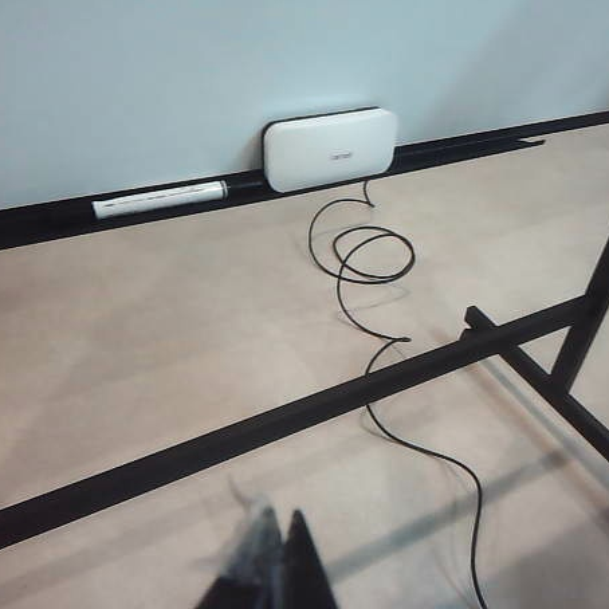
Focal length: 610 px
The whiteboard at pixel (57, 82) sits 0.420 m from the gripper's fingertips.
